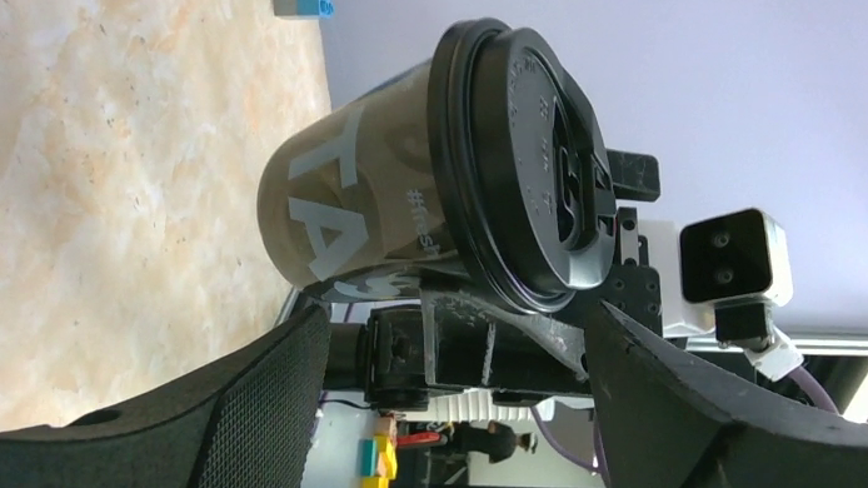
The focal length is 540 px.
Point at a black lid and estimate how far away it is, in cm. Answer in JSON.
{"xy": [515, 137], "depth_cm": 13.1}
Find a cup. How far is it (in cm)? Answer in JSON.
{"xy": [442, 183], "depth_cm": 13.1}
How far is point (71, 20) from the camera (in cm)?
22.7
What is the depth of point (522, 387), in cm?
22.0
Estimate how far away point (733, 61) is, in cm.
61.8
